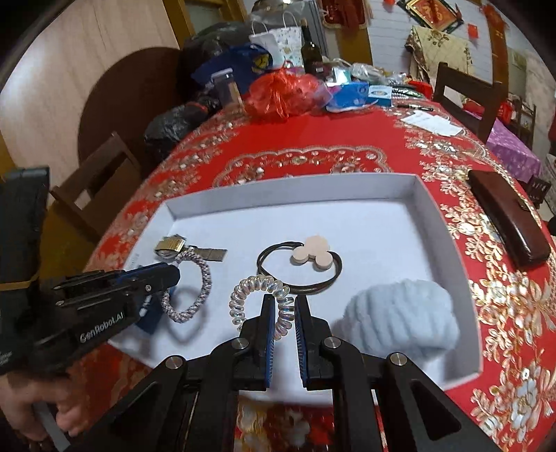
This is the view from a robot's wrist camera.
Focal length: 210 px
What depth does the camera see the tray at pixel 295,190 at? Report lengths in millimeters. 240mm.
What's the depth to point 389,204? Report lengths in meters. 0.22m.
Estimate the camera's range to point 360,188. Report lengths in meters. 0.22m.
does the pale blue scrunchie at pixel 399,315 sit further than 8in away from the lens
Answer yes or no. No.
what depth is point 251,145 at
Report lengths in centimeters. 41cm.
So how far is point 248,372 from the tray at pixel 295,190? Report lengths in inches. 8in.
